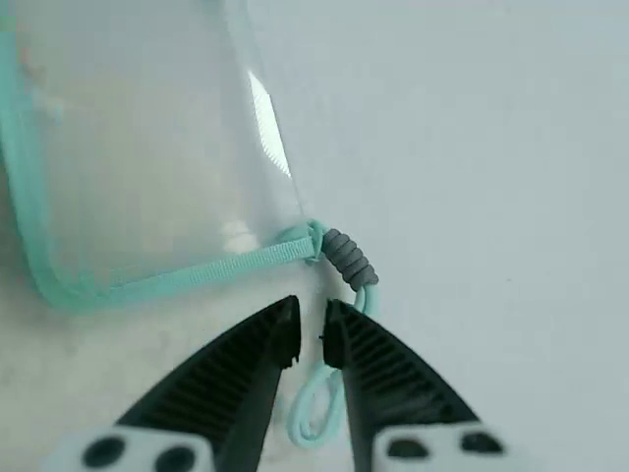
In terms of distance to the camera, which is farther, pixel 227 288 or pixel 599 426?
pixel 599 426

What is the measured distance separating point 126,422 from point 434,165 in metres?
0.25

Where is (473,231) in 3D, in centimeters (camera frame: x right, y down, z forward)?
(9.8, -0.3, 29.1)

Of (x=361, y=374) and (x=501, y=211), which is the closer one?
(x=361, y=374)

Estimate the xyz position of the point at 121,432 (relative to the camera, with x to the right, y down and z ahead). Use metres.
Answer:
(-0.034, 0.033, 0.074)

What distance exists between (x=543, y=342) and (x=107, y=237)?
0.27m

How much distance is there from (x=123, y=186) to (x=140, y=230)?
0.077 ft

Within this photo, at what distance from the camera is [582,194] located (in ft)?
1.08

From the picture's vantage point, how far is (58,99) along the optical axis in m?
0.22

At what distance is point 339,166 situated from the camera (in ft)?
0.86

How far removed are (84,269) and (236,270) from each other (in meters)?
0.07

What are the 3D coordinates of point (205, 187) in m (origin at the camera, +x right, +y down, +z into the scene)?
(-0.062, -0.026, 0.234)

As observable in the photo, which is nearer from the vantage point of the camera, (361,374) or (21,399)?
(361,374)

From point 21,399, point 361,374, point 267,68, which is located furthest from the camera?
point 267,68

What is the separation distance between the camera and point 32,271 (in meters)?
0.20

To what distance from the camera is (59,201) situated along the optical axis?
0.21 meters

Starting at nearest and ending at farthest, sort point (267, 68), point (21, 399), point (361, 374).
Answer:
point (361, 374) → point (21, 399) → point (267, 68)

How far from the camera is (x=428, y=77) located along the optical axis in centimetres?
29.7

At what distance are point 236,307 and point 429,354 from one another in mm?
120

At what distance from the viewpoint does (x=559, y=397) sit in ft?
0.97

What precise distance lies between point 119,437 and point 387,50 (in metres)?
0.28

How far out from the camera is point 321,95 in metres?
0.27

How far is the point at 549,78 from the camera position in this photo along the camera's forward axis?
0.34 m
